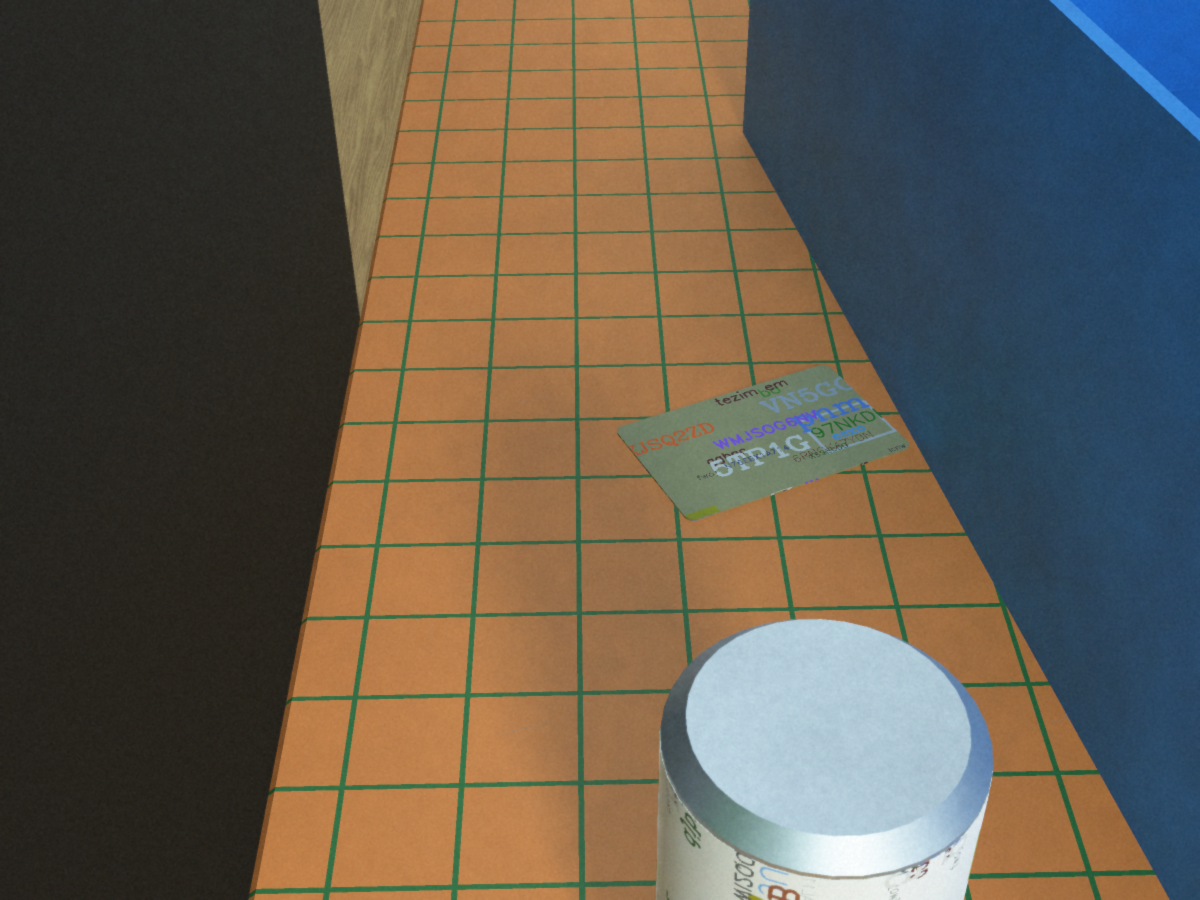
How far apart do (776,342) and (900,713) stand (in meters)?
0.327

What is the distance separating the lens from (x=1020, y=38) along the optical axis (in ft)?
1.284

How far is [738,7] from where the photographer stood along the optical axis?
801mm

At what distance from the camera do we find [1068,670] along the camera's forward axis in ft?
1.340

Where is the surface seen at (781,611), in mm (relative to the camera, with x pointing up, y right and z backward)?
(-48, 54, -445)

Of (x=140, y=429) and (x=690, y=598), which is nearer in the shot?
(x=690, y=598)

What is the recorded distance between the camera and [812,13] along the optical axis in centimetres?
56.3

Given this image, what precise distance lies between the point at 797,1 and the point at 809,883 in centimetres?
43.3

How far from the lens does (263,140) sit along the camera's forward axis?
1.134 m

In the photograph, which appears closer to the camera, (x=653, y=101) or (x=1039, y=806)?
(x=1039, y=806)

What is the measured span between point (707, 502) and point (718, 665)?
23.7cm

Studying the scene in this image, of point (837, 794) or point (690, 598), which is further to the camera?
point (690, 598)

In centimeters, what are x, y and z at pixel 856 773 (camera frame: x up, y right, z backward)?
(-5.0, 3.9, -22.9)

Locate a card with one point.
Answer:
[760,441]

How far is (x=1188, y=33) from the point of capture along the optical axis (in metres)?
0.692

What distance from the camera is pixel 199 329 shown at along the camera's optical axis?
936 millimetres

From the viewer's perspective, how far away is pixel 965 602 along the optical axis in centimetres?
44.8

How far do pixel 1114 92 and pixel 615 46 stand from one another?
44.9 cm
